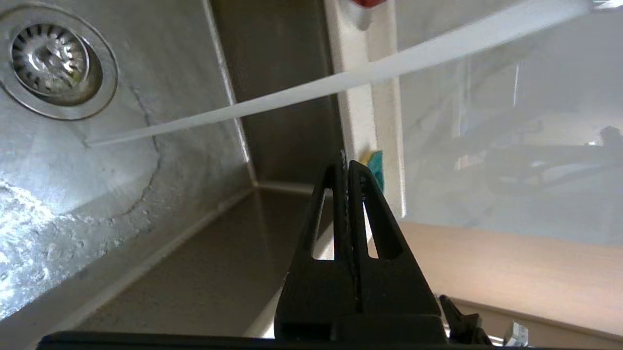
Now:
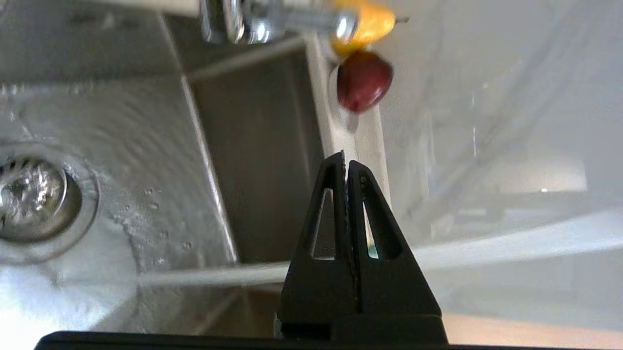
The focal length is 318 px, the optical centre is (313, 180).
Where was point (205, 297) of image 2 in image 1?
[218, 185]
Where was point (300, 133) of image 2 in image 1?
[308, 27]
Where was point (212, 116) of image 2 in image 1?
[224, 12]
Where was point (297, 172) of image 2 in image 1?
[305, 70]
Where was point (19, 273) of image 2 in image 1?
[54, 127]
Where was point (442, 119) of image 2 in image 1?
[459, 18]
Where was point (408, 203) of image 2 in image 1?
[417, 111]
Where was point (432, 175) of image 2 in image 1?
[443, 80]
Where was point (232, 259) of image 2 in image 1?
[245, 159]
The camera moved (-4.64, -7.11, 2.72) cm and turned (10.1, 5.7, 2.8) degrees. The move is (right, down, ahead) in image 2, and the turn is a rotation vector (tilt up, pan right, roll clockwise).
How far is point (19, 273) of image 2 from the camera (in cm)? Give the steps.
Match in image 1: (54, 127)
Lens distortion: small
Corrected for the turn = (54, 127) rotated by (-10.1, -5.7, -2.8) degrees = (-1, 196)
Disparity in y = 196 − 273 = -77 px
Pixels from centre = 196 − 180 = 16 px
Depth = (focal length × move down − pixels from centre × move ahead) / disparity = (318 × (-7.11) − 16 × 2.72) / (-77) = (-2260.98 − 43.52) / (-77) = -2304.5 / (-77) = 29.9 cm
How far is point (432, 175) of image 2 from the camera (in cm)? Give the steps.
Match in image 1: (443, 80)
Lens distortion: small
Corrected for the turn = (443, 80) rotated by (-10.1, -5.7, -2.8) degrees = (400, 136)
Disparity in y = 136 − 175 = -39 px
Pixels from centre = 136 − 180 = -44 px
Depth = (focal length × move down − pixels from centre × move ahead) / disparity = (318 × (-7.11) − (-44) × 2.72) / (-39) = (-2260.98 − (-119.68)) / (-39) = -2141.3 / (-39) = 54.9 cm
